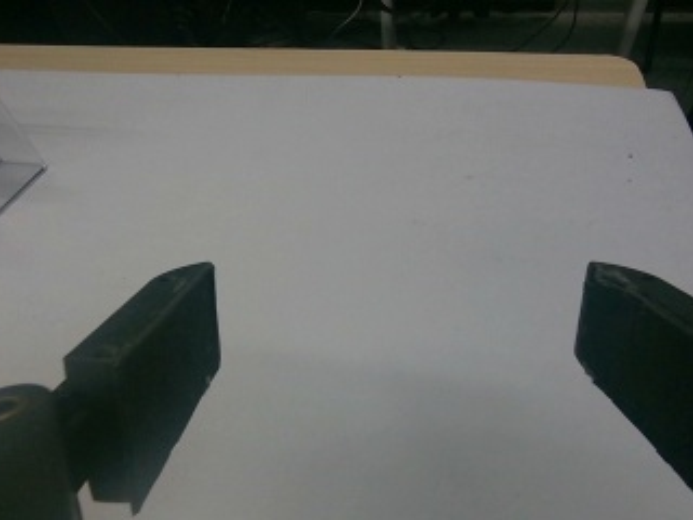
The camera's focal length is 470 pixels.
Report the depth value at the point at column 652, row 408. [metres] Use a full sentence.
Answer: The point at column 652, row 408 sits 0.08 metres from the camera.
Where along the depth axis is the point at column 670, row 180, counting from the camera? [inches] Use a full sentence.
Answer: The point at column 670, row 180 appears at a camera distance of 11 inches.
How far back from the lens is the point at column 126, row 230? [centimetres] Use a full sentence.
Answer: The estimated depth of the point at column 126, row 230 from the camera is 29 centimetres.
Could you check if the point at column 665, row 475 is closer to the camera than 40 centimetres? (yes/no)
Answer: yes
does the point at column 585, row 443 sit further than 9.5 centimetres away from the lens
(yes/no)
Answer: yes
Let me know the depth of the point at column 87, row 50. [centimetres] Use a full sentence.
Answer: The distance between the lens and the point at column 87, row 50 is 53 centimetres.
